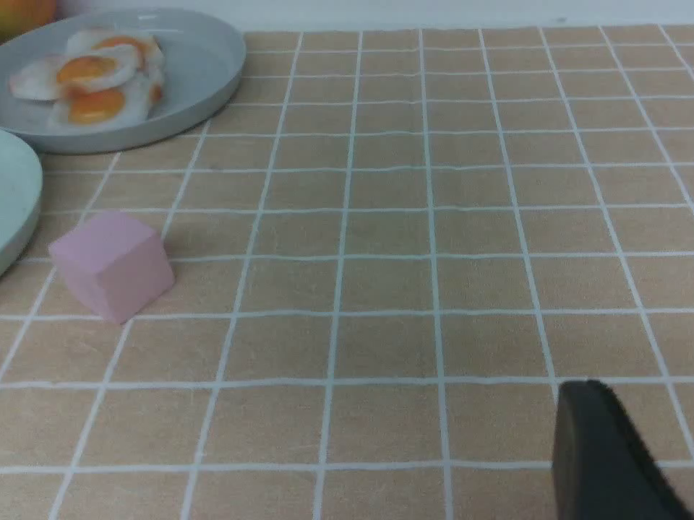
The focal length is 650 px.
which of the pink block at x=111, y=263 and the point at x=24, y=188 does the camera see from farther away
point at x=24, y=188

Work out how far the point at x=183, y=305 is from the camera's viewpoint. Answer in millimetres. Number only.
326

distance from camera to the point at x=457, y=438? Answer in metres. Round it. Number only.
0.26

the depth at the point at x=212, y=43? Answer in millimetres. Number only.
513

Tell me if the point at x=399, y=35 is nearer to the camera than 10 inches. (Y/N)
N

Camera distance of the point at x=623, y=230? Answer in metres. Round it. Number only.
0.34

